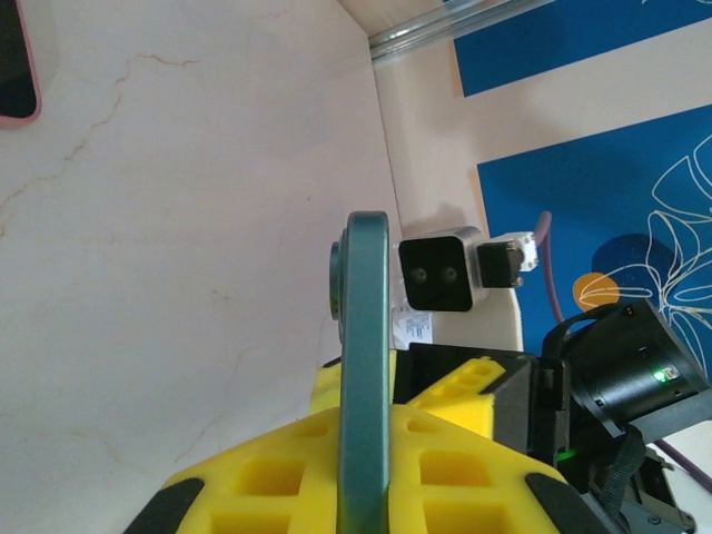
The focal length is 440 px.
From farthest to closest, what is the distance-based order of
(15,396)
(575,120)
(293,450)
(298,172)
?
(575,120)
(298,172)
(15,396)
(293,450)

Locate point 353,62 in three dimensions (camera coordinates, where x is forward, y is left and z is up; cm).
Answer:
(63.1, 0.5, 29.5)

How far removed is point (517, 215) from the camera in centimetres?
67.5

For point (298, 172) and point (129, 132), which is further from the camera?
point (298, 172)

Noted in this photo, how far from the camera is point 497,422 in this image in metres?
0.158

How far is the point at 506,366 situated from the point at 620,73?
0.619m

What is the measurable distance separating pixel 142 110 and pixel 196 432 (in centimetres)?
20.3

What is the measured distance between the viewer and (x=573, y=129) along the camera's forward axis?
641 mm

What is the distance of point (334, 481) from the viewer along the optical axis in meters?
0.064

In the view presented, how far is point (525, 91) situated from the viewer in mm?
664

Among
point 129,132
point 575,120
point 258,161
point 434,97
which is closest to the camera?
point 129,132

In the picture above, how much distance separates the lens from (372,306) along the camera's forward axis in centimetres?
7.2

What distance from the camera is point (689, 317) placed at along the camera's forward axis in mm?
592

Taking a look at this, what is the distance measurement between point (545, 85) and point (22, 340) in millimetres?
702

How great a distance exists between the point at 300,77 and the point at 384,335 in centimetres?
46.4

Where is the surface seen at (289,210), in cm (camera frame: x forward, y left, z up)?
(41.0, 6.2, 5.2)

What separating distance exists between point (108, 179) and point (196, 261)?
0.074 metres

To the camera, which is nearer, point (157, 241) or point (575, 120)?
point (157, 241)

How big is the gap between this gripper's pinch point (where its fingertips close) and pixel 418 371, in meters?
0.142

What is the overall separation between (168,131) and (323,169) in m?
0.218

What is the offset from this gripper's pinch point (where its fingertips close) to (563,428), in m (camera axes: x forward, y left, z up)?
(0.106, -0.093, -0.040)

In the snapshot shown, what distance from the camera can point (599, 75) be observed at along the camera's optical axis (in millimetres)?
625

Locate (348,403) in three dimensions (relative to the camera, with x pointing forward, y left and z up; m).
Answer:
(0.065, 0.001, -0.020)

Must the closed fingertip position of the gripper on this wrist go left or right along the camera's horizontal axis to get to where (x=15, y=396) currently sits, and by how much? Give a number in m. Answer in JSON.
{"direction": "left", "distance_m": 0.147}

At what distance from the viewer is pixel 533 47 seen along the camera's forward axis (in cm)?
65.8

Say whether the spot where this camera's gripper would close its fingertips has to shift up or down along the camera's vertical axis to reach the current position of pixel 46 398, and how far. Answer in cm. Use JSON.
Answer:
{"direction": "down", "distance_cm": 2.5}

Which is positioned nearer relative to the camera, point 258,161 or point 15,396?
point 15,396
